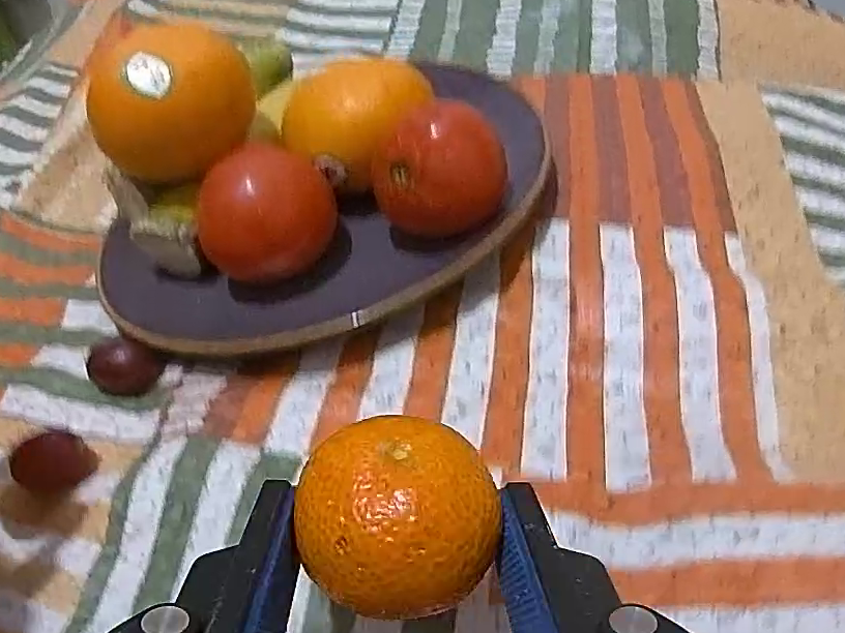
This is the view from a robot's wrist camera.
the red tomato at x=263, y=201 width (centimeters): 4.8
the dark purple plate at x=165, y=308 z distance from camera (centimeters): 22.4
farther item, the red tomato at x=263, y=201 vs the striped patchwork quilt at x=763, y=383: red tomato
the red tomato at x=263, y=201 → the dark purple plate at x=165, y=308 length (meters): 0.058
